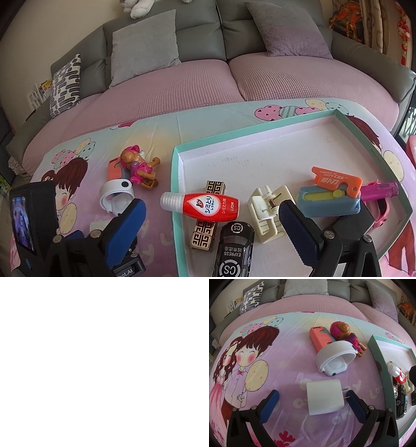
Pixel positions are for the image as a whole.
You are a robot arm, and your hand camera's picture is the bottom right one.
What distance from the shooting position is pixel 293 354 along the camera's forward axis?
0.450 ft

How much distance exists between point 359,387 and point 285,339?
169mm

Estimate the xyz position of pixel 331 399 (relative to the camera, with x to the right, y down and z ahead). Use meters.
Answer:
(0.022, 0.036, 0.084)

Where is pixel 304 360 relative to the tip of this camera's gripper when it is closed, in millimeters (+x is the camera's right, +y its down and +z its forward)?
(-12, -47, 0)

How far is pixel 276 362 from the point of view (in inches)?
5.18

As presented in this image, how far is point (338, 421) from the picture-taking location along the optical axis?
0.09 m

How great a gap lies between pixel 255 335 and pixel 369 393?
0.986 ft

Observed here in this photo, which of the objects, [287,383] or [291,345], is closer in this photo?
[287,383]

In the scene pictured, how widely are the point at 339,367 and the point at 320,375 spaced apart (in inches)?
1.24

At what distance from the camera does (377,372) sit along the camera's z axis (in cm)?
11.5

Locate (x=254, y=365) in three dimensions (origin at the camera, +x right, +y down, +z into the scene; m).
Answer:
(-0.118, -0.004, 0.131)

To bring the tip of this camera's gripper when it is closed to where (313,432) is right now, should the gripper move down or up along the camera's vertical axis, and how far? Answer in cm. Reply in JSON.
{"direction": "down", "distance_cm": 5.0}

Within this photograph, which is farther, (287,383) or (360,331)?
(360,331)

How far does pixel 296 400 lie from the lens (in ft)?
0.34

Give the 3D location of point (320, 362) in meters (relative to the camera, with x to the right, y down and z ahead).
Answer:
(0.011, -0.007, 0.105)

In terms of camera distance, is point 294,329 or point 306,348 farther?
point 294,329

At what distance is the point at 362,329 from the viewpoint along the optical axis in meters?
0.17

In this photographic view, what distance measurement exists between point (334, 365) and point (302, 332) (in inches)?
4.17

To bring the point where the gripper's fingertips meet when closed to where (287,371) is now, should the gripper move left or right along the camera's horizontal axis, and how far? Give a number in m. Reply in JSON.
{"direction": "left", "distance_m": 0.039}

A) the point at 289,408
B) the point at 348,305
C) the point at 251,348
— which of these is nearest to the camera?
the point at 289,408

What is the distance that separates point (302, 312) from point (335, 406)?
285 millimetres

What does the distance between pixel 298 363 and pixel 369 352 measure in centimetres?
15.0

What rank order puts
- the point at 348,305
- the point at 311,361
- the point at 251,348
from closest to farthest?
the point at 311,361 < the point at 251,348 < the point at 348,305

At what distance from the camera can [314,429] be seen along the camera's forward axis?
0.08m

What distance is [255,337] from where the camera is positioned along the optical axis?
0.17 m

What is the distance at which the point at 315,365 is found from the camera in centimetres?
12.7

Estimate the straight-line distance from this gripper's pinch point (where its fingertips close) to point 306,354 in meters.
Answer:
0.06
